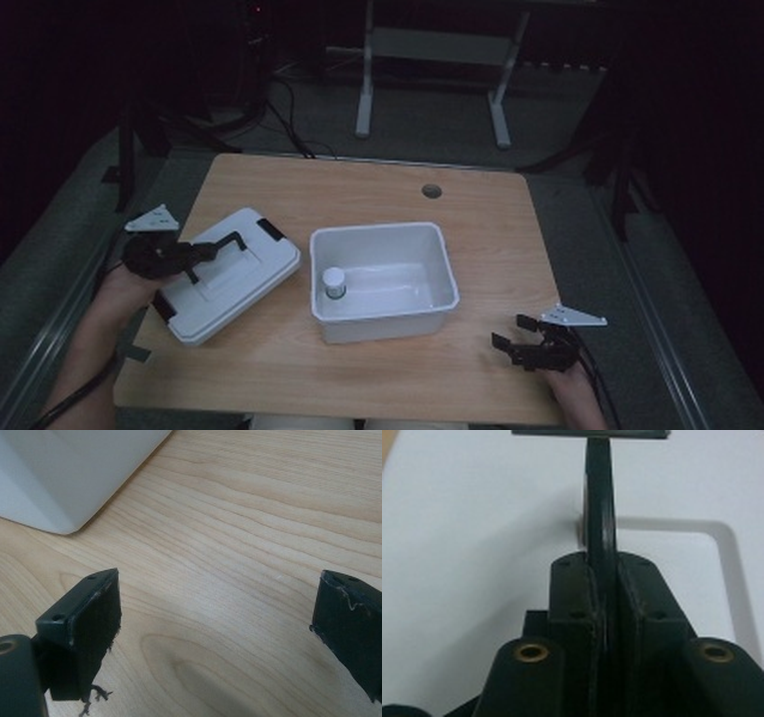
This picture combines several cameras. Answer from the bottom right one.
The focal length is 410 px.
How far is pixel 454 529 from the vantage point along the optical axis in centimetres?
16.7

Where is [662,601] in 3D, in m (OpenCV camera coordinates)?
(0.018, 0.006, 0.084)

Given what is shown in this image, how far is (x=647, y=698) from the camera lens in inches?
3.15

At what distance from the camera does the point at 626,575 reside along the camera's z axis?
0.316 feet

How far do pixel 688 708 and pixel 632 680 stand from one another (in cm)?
1.5

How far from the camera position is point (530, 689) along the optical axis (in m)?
0.064

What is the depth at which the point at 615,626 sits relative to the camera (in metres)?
0.095

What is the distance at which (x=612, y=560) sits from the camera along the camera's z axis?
106 mm

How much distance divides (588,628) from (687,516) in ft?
0.379

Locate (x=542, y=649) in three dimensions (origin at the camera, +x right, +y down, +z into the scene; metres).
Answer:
(-0.006, 0.014, 0.074)

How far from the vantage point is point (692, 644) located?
7.5cm

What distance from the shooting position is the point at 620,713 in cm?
8.6

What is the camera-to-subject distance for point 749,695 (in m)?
0.062

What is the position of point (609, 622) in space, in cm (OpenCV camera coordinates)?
(0.8, 1.1, 9.5)

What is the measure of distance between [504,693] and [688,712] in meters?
0.030
